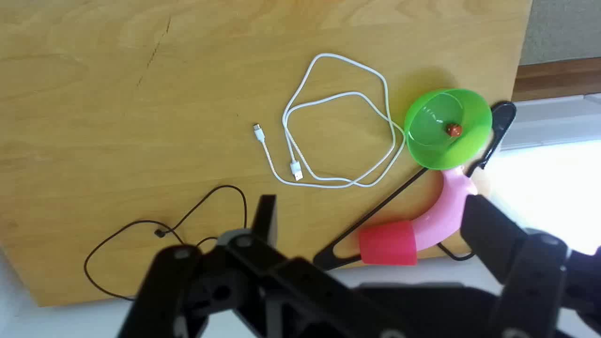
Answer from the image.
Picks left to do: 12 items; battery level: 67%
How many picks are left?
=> 12 items
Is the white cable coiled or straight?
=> The white cable is loosely coiled.
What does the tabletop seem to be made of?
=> Light-coloured wood.
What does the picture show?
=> A wooden table seen from above with a white cable, a black cable, a green bowl, a black hanger and a pink object, with dark gripper parts in front.
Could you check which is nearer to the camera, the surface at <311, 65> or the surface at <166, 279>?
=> I'd say the surface at <166, 279>.
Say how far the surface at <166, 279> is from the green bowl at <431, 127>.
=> It comes to 49.6 cm.
